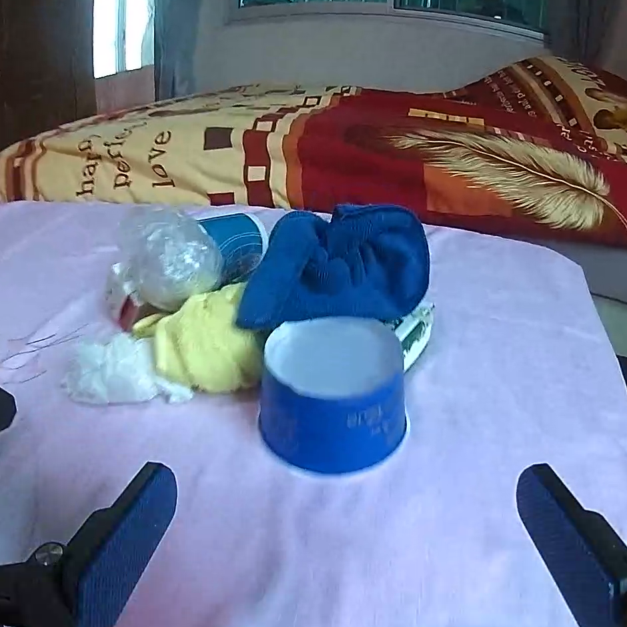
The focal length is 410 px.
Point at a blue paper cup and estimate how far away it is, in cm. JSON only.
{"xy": [331, 395], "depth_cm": 17.3}
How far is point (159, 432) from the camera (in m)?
0.214
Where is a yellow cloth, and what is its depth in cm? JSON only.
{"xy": [201, 350], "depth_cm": 21.3}
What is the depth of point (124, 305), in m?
0.259
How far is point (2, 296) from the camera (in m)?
0.327
